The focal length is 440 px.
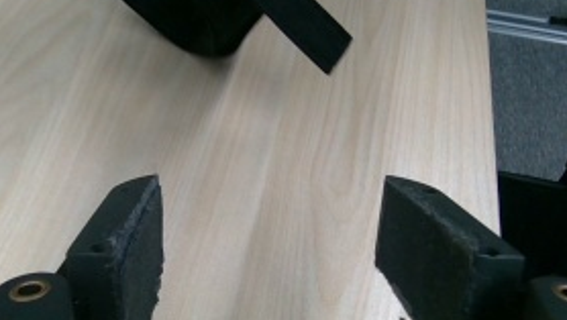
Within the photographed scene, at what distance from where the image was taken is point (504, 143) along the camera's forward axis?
1.044 meters

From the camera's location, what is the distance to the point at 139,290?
3.13 inches

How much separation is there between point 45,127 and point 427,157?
190 millimetres

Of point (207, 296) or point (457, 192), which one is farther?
point (457, 192)

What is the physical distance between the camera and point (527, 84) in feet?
3.777

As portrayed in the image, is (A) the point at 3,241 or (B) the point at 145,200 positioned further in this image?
(A) the point at 3,241

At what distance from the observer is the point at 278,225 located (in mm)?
196

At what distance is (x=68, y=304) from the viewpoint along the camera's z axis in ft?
0.198

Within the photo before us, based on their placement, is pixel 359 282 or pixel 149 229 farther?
pixel 359 282

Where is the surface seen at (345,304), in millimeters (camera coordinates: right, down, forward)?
(25, 59, 180)

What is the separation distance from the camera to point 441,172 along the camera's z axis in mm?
220

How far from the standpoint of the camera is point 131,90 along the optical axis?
0.230 meters

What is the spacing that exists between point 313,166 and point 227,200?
4.5 cm

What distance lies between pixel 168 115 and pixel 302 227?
3.54 inches

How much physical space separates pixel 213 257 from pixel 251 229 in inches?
0.84

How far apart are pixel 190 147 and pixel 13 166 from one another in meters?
0.086

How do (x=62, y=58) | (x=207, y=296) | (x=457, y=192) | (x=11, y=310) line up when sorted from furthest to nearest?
(x=62, y=58)
(x=457, y=192)
(x=207, y=296)
(x=11, y=310)

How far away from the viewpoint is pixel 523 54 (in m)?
1.211

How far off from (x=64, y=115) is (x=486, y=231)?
0.673 feet

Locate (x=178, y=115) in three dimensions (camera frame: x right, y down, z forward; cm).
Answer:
(-5.4, -2.3, 22.4)

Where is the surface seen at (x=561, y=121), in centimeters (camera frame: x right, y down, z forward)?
(63.2, -8.6, 109.3)

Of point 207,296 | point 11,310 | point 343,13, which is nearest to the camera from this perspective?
point 11,310

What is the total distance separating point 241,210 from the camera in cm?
19.8
